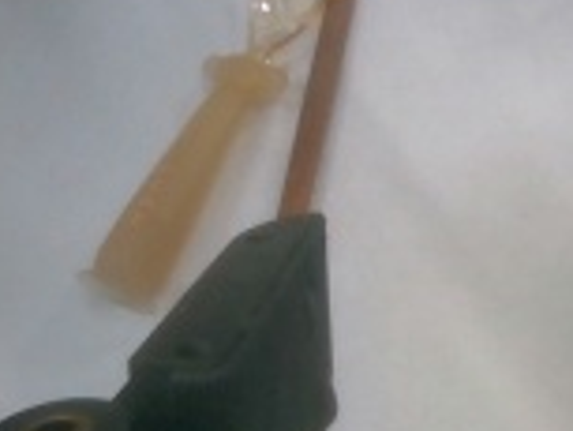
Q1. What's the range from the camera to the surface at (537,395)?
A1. 0.190 meters

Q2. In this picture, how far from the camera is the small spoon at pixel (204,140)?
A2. 0.238 meters

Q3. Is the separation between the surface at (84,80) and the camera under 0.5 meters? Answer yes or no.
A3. Yes

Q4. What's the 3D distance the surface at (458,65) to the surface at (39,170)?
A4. 0.126 meters

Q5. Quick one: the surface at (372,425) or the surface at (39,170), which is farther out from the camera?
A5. The surface at (39,170)

